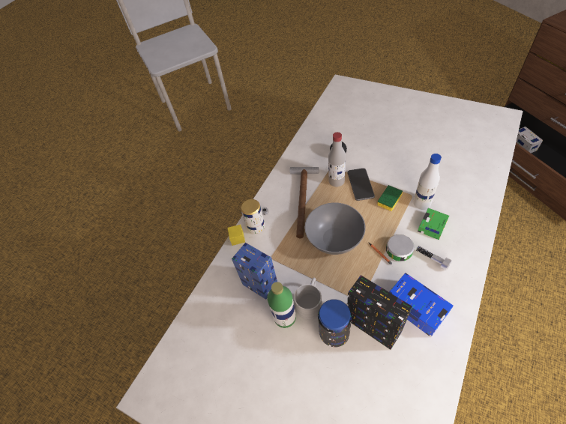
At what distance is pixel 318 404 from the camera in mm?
1016

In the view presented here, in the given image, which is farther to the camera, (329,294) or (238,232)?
(238,232)

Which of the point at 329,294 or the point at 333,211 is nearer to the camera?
the point at 329,294

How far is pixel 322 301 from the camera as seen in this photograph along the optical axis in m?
1.182

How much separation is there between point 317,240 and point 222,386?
1.744 ft

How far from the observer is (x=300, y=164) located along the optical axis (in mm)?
1527

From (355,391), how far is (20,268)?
1.972m

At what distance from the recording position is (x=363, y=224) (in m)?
1.250

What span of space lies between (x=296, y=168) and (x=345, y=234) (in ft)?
1.116

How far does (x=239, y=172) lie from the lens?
2.364 m

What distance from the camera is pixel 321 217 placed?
1.323 metres

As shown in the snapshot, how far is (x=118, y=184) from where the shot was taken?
241.1 cm

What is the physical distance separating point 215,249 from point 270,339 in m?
0.995

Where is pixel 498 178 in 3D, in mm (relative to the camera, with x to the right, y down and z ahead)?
(773, -120, 1386)

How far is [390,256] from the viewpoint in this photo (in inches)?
48.52

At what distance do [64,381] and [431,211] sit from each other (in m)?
1.719

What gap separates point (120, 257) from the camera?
6.845 ft

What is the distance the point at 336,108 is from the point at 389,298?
0.998 meters

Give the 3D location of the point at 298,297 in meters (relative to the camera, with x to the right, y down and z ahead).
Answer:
(0.049, 0.259, 1.172)

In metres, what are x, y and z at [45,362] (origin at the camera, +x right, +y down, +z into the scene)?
(-1.103, 0.699, 1.784)
